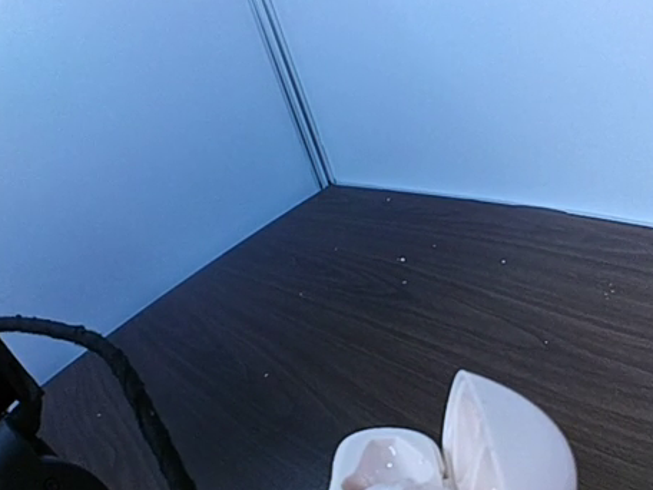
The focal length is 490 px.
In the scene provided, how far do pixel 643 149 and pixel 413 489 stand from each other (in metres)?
0.580

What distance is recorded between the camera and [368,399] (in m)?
0.435

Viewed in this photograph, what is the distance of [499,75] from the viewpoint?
60.8 cm

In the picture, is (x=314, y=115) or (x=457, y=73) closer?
(x=457, y=73)

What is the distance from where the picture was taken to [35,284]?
28.41 inches

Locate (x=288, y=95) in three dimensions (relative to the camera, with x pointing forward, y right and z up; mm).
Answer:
(966, -81, 306)

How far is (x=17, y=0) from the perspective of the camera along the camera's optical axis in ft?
2.040

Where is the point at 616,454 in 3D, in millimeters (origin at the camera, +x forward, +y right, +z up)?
(284, 209, -151)

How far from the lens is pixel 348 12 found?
0.753m

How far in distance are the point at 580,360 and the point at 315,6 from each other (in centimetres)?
72.0

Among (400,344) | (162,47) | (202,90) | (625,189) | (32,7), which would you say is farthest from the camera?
(202,90)

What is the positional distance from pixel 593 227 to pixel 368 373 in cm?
34.1

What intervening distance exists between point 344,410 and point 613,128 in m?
0.458

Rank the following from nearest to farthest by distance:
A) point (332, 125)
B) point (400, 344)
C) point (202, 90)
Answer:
point (400, 344) < point (202, 90) < point (332, 125)

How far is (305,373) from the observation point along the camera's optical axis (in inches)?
19.72

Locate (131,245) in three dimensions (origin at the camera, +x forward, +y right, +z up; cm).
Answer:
(82.3, -35.0, 0.3)

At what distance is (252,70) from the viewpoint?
91.8cm

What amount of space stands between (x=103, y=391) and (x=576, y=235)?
658mm

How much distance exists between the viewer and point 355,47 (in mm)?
786

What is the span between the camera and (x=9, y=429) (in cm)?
14.3

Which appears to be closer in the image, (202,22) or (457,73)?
(457,73)

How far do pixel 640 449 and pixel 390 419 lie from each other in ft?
0.701

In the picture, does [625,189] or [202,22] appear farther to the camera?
[202,22]
